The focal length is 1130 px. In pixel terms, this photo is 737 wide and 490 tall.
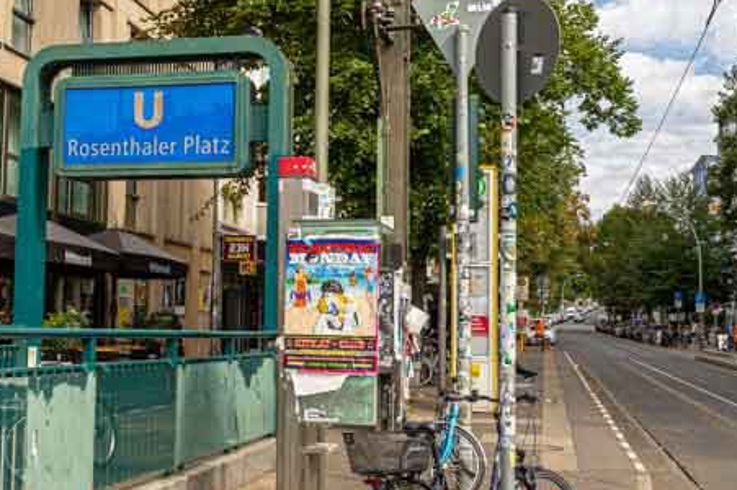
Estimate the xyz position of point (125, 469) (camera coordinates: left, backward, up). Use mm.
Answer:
(1550, -7250, -1431)

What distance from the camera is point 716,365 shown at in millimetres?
46286

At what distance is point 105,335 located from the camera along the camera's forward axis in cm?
649

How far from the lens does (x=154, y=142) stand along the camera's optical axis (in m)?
8.90

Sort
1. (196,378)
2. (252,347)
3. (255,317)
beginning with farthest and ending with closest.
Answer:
1. (255,317)
2. (252,347)
3. (196,378)

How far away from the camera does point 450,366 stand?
69.2 feet

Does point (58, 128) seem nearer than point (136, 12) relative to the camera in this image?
Yes

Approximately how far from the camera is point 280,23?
21.1 metres

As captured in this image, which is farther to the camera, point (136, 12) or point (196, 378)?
point (136, 12)

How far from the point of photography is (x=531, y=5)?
5.92 metres

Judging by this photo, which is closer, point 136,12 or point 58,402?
point 58,402

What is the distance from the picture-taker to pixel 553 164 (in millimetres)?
27785

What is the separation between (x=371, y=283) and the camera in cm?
740

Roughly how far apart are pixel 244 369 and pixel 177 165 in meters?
2.33

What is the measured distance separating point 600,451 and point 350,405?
7.26m

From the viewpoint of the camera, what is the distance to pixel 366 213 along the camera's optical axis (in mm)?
22354

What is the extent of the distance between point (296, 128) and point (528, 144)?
5.01 m

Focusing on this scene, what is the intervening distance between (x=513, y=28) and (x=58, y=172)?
179 inches

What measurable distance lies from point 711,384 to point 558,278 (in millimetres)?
34871

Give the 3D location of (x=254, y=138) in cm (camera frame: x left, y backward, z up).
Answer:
(88, -871, 82)

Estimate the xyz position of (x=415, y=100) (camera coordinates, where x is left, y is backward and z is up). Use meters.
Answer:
(-0.84, -20.00, 2.57)

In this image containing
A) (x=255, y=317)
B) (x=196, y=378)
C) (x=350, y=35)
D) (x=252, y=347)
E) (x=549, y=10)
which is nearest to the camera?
(x=549, y=10)

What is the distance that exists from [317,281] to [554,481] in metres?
2.19
